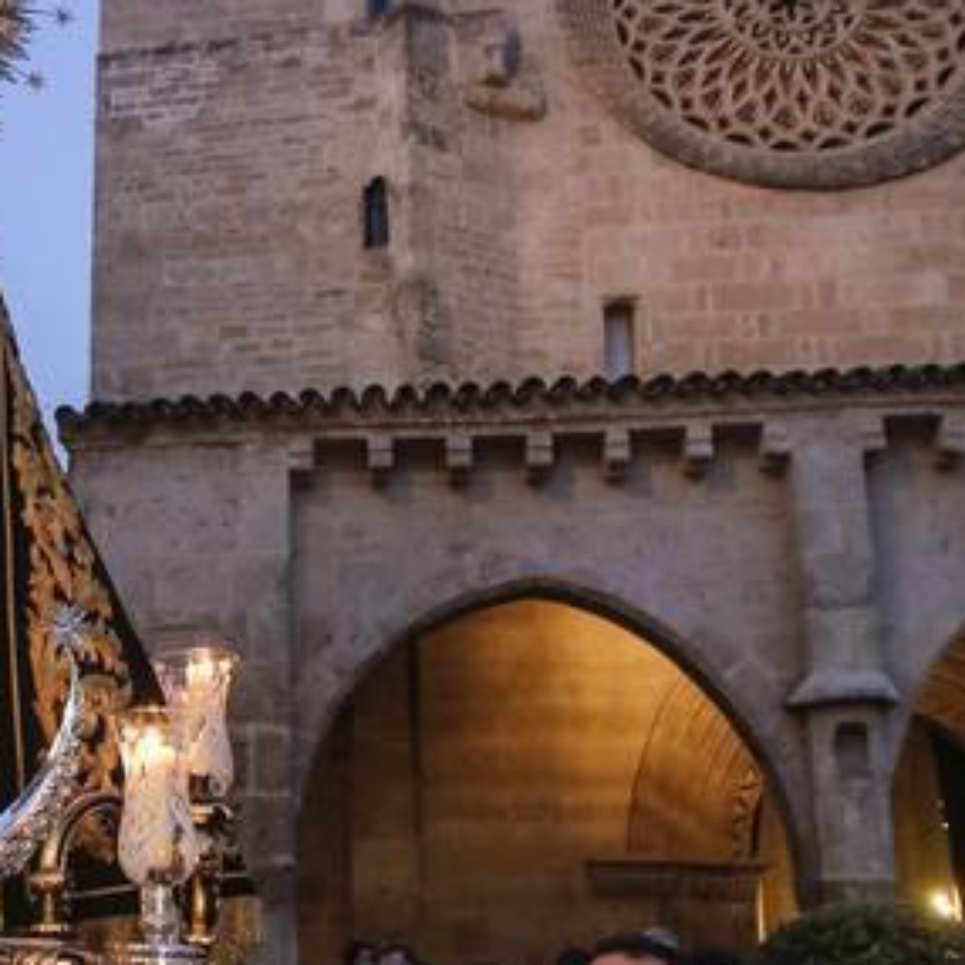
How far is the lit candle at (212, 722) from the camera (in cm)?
382.6
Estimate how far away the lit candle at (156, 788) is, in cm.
359.2
